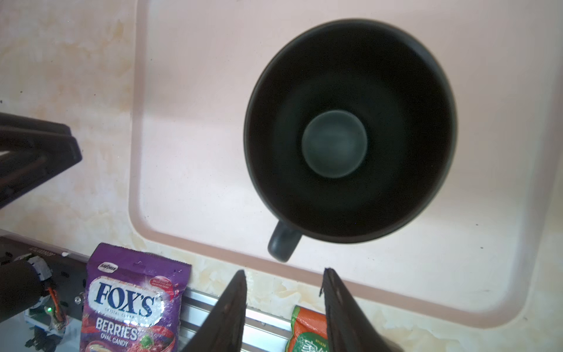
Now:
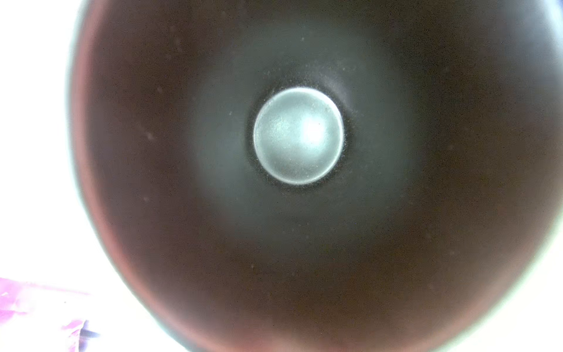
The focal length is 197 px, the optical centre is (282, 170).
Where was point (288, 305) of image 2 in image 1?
[337, 222]
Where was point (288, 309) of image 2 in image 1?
[337, 224]
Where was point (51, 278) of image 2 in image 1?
[166, 256]
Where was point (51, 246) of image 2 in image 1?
[168, 233]
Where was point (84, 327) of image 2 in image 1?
[184, 295]
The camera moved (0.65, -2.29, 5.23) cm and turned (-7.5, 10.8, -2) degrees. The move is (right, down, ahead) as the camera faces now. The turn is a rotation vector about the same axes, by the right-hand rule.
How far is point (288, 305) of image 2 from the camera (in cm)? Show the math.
Match in image 1: (337, 222)
Lens distortion: small, but non-square pixels can throw off triangulation
Depth ≈ 5.4 cm
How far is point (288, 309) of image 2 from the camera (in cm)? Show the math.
Match in image 1: (337, 224)
Lens distortion: small, but non-square pixels can throw off triangulation
Depth ≈ 5.3 cm
